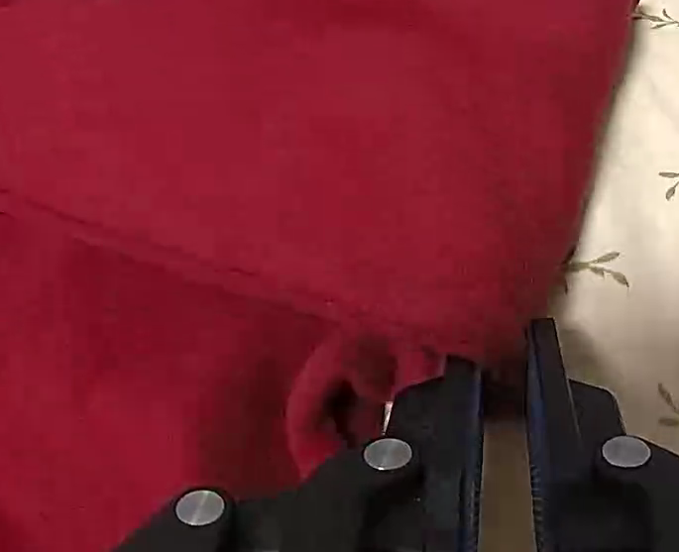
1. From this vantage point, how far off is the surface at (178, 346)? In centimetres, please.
Close to 14.0 centimetres.
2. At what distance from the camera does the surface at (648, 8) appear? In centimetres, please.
Around 18.7 centimetres.
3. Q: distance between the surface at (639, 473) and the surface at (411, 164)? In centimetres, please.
About 9.0 centimetres, straight-line.
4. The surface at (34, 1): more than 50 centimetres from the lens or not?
No.
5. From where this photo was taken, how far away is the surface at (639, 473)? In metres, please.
It's about 0.070 metres away.
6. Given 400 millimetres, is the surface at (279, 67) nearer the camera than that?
Yes.
